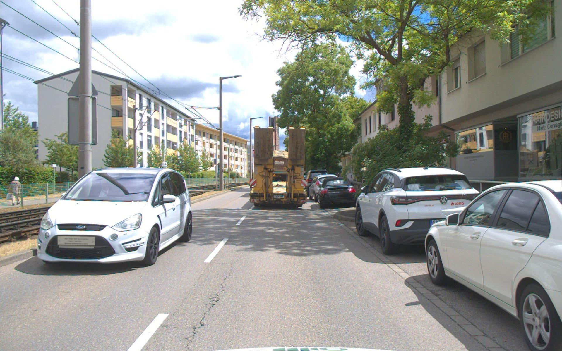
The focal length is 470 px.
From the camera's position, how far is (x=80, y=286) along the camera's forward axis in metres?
6.46

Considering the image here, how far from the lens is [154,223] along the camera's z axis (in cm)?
786

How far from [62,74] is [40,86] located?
3536 millimetres

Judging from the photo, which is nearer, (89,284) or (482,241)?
(482,241)

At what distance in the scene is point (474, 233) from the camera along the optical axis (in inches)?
213

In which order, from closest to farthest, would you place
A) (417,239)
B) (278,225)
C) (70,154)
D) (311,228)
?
(417,239) → (311,228) → (278,225) → (70,154)

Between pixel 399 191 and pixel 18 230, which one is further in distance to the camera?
pixel 18 230

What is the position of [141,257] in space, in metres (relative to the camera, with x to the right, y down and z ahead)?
(-2.28, 1.27, 7.48)

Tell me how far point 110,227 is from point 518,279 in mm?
5638

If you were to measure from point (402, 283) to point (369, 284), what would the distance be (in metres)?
0.48

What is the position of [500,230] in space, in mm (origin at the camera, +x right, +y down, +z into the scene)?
(2208, 565, 4867)

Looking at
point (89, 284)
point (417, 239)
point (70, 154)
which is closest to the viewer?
point (89, 284)

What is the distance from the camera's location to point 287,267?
7844 millimetres

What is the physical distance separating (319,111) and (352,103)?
929 inches

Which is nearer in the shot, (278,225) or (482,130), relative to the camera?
(278,225)

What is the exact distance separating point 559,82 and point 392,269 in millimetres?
8851

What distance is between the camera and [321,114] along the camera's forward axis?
42.8m

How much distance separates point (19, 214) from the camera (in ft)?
67.6

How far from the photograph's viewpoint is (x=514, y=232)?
4.57 meters

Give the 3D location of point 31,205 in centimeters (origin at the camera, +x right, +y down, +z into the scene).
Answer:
(-1323, 163, 2457)

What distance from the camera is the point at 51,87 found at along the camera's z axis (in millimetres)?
64190

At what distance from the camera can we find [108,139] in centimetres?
6394

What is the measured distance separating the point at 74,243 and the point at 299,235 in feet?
19.5
